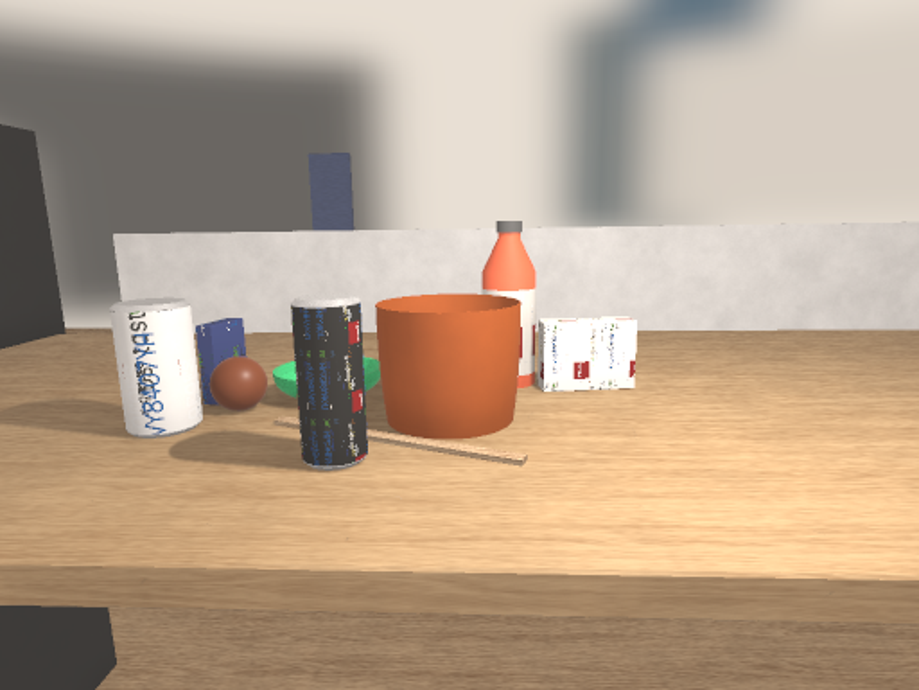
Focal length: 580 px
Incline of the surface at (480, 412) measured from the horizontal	84°
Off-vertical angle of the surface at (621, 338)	0°
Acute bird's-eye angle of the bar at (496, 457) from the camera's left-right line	25°
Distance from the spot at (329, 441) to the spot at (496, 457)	0.132 m
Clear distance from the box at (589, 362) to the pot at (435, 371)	0.064 m
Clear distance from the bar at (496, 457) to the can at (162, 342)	0.071 m
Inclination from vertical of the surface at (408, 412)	6°
